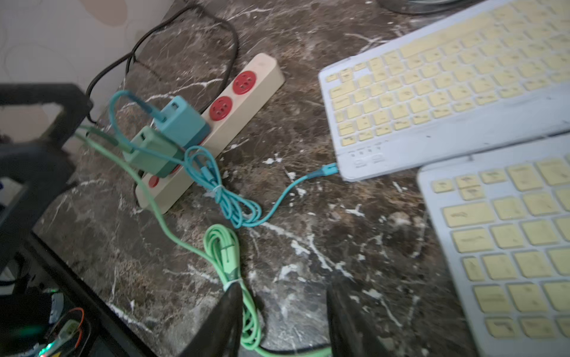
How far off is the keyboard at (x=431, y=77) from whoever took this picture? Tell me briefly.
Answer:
The keyboard at (x=431, y=77) sits 19.9cm from the camera.
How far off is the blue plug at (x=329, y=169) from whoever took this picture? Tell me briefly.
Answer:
The blue plug at (x=329, y=169) sits 20.1cm from the camera.
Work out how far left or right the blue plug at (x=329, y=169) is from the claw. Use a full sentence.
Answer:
The left/right displacement of the blue plug at (x=329, y=169) relative to the tool tip is 4.4cm right.
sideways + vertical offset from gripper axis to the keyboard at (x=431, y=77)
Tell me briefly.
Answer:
Shift 14.6cm right and 8.2cm up.
